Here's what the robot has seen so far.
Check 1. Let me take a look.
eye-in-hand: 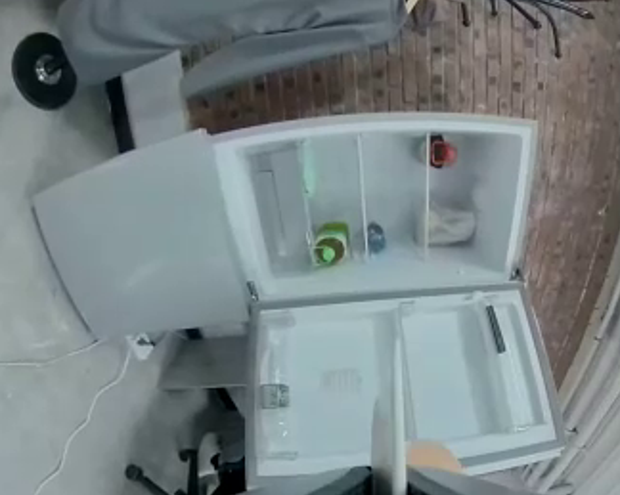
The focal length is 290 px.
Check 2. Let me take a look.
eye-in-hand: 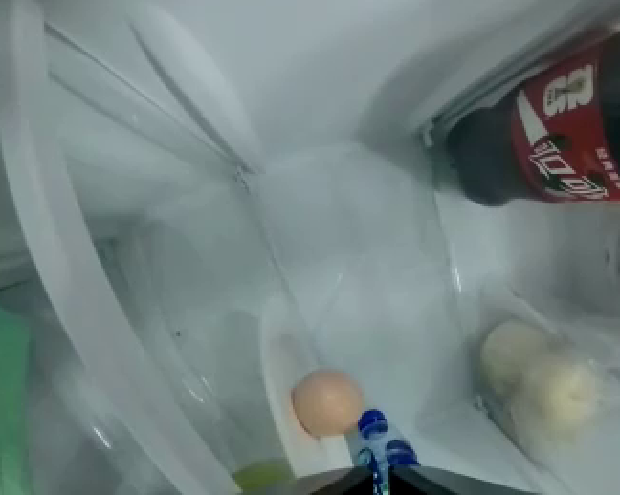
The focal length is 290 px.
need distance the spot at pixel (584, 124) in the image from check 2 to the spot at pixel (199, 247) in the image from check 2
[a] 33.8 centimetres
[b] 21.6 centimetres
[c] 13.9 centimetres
[a]
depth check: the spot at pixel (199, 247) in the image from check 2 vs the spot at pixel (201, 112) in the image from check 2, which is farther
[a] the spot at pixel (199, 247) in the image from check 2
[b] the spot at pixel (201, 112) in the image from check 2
[a]
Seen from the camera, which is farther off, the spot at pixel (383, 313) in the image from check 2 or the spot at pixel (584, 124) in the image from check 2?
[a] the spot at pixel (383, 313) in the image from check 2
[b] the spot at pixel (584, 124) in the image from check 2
[a]
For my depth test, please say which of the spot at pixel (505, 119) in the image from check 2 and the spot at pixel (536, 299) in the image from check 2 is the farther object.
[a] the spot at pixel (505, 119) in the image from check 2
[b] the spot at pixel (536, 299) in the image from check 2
[b]
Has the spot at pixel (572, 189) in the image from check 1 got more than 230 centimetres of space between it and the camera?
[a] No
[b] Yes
[a]
